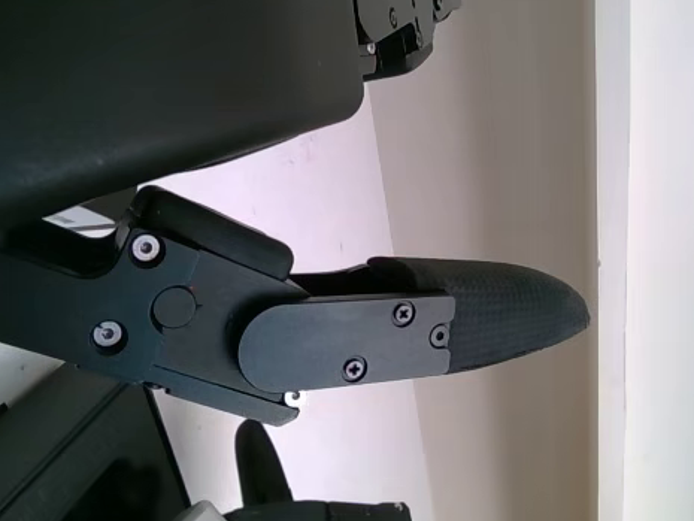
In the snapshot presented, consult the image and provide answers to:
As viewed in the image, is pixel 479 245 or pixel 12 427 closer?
pixel 12 427

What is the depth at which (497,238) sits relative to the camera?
2.045 ft

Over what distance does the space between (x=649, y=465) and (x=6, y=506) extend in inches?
29.37

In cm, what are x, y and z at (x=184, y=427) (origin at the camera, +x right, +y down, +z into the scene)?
(-8.6, 8.7, 30.5)

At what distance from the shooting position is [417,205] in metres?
0.631

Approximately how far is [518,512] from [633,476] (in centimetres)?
15.2

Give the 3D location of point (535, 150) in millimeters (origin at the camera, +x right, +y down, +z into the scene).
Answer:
(179, -106, 568)

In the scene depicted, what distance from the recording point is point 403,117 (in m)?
0.591

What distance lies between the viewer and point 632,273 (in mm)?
614

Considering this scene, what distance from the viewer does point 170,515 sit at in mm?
206

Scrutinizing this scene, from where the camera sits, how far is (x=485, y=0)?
20.37 inches

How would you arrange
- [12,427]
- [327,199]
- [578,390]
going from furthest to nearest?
[578,390] > [327,199] > [12,427]

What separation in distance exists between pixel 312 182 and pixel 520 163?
0.751 ft

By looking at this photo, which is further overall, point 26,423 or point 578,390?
point 578,390

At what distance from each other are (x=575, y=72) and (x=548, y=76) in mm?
22

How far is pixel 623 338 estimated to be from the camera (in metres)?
0.626

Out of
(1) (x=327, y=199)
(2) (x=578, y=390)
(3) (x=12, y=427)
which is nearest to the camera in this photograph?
(3) (x=12, y=427)

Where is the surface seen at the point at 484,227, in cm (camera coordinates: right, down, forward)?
(14.3, -3.5, 62.2)

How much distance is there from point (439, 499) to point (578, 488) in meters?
0.179

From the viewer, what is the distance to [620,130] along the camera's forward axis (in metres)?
0.529

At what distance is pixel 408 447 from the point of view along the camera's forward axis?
71.0 cm

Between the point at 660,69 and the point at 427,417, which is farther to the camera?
the point at 427,417

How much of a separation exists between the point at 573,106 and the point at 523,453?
432 mm
